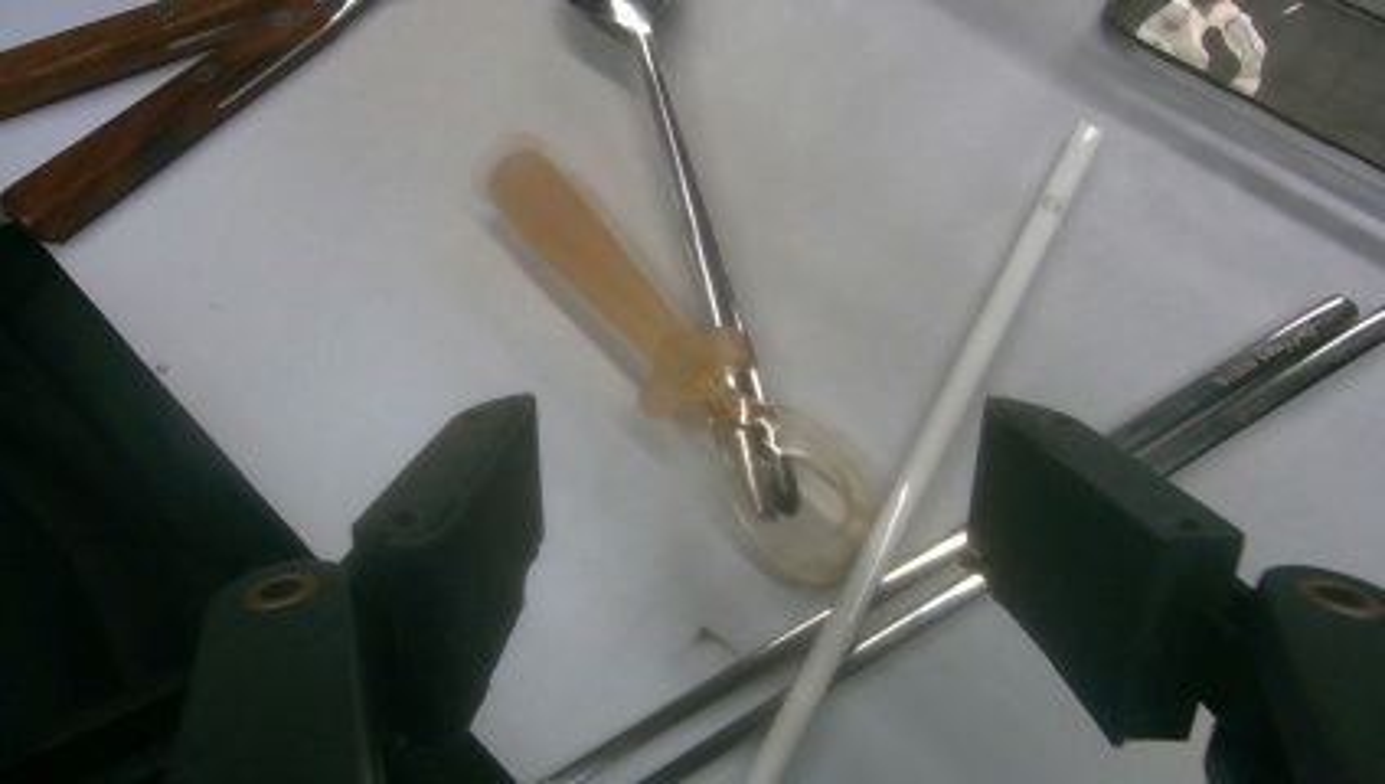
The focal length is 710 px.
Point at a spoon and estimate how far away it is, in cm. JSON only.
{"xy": [805, 543], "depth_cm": 15.2}
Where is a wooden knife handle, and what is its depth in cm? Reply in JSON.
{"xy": [102, 168], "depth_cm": 18.6}
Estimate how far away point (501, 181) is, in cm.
17.7
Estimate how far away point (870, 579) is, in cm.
14.8
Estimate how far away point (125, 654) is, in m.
0.195
